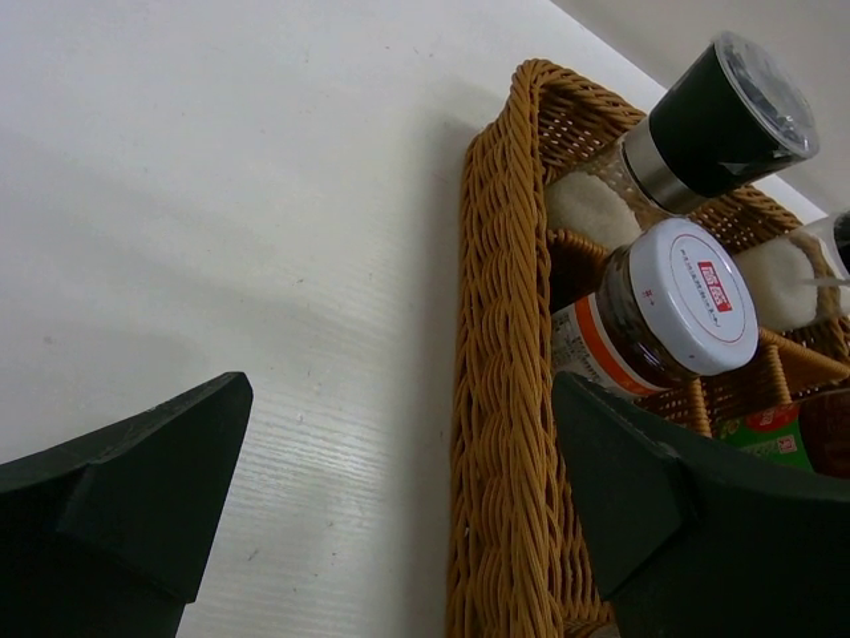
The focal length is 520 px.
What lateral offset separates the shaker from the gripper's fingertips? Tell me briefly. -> From here, 12.4 centimetres to the right.
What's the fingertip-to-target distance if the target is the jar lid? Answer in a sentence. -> It measures 11.3 centimetres.
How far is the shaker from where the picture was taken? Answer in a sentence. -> I'd estimate 19.8 centimetres.
